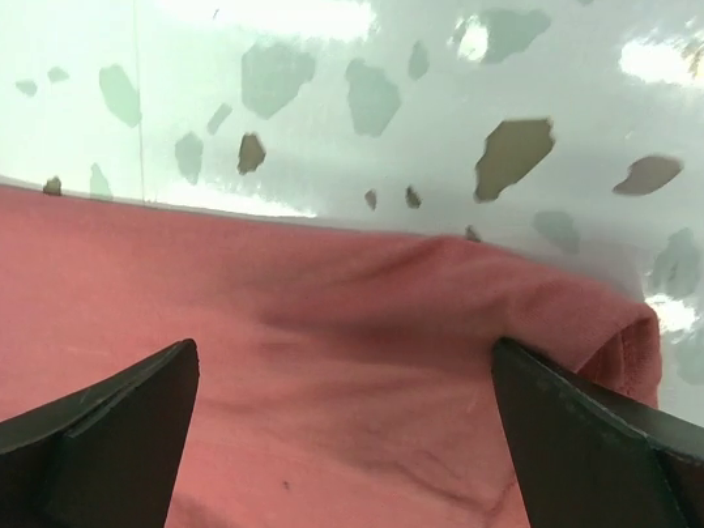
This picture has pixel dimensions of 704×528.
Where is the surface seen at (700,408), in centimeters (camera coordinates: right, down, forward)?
(9.7, 4.0, 13.9)

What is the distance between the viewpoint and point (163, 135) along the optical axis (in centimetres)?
16.0

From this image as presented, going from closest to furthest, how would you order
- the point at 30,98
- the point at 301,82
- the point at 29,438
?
the point at 29,438
the point at 301,82
the point at 30,98

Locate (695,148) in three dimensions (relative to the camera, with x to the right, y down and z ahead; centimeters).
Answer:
(7.9, -2.7, 11.9)

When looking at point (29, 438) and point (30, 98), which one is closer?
point (29, 438)

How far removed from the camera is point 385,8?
128 millimetres

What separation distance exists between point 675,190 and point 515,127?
0.04 metres

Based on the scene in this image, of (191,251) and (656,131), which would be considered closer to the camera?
(656,131)

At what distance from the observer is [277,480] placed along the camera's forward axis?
0.19 meters

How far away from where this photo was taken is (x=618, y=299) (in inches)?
5.17

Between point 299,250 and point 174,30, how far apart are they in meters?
0.07

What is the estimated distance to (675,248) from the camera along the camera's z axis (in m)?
0.13

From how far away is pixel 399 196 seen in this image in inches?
5.68

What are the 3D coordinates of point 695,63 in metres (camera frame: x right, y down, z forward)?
(0.075, -0.044, 0.113)

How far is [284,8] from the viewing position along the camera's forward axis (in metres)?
0.14

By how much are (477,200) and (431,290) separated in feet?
0.09

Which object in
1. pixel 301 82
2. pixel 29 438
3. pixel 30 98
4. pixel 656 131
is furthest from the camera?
pixel 30 98

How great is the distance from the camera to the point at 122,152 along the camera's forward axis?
0.549ft

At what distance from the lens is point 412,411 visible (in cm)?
16.5

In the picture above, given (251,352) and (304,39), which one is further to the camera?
(251,352)

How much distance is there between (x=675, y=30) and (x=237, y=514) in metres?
0.22

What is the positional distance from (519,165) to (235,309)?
3.88 inches
